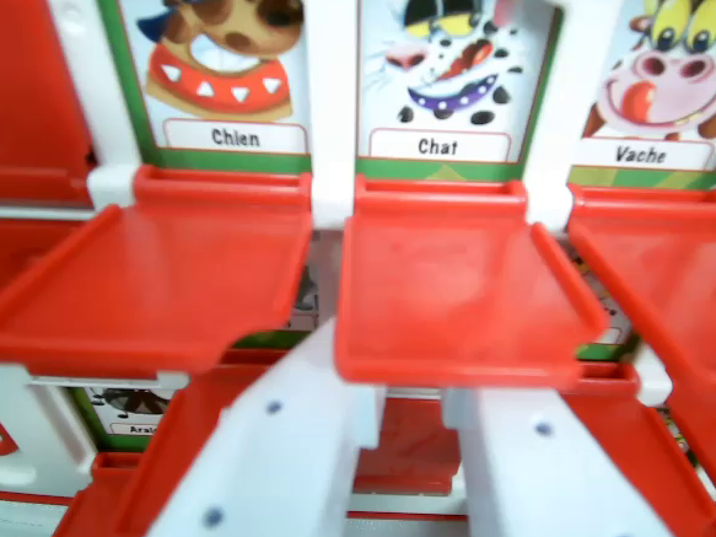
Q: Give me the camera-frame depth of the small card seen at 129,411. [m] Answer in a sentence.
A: The estimated depth of the small card seen at 129,411 from the camera is 0.104 metres.
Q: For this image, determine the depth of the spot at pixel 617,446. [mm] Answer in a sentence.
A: Looking through the camera, the spot at pixel 617,446 is about 77 millimetres away.
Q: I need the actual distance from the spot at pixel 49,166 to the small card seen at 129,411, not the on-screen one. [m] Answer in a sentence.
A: Measured point to point, the spot at pixel 49,166 and the small card seen at 129,411 are 0.065 metres apart.
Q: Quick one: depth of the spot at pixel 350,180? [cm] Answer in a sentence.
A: Relative to the camera, the spot at pixel 350,180 sits at a depth of 6.2 centimetres.
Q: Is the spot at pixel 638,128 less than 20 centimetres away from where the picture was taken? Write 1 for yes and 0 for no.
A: 1
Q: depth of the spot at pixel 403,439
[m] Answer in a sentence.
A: The camera is separated from the spot at pixel 403,439 by 0.097 metres.
